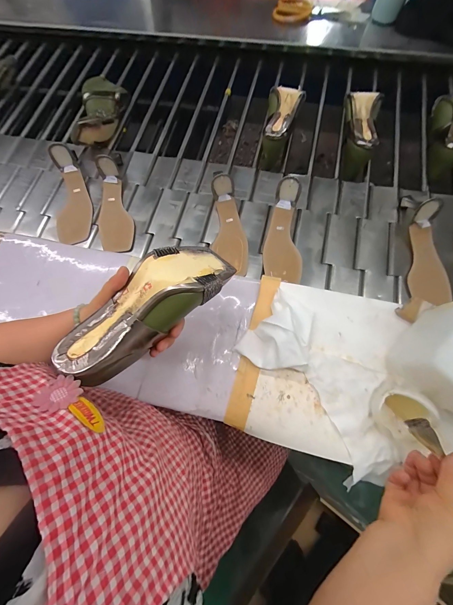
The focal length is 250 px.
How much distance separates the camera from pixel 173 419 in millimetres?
406

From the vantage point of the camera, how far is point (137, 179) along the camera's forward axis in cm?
61.5

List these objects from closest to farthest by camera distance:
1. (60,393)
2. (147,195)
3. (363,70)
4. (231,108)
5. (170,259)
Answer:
(60,393)
(170,259)
(147,195)
(363,70)
(231,108)

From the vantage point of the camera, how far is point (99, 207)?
0.59m

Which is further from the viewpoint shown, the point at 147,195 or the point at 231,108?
the point at 231,108

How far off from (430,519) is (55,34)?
139.8 cm

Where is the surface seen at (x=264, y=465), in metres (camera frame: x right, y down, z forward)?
(0.075, 0.328, 0.495)

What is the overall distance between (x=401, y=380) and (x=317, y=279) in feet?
0.75

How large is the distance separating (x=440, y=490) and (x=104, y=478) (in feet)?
1.11

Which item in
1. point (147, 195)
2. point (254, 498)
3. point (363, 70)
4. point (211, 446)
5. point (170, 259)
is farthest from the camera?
point (363, 70)

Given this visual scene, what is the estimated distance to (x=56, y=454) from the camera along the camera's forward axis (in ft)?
0.61

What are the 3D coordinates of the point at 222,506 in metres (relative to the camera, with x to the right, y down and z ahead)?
(-0.008, 0.356, 0.427)

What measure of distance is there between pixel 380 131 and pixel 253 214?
60.3 cm

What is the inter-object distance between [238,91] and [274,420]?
97.9 centimetres

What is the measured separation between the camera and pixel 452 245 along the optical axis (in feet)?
1.72

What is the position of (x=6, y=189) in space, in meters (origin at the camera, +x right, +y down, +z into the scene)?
(-0.549, -0.280, 0.625)

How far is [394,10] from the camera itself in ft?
2.32

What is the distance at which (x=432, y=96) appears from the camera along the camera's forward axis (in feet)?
2.41

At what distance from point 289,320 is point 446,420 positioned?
0.26 metres

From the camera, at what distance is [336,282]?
0.51 meters

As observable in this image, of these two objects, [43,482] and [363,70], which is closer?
[43,482]

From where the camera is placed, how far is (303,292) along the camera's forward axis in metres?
0.43

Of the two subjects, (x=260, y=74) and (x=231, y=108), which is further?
(x=231, y=108)
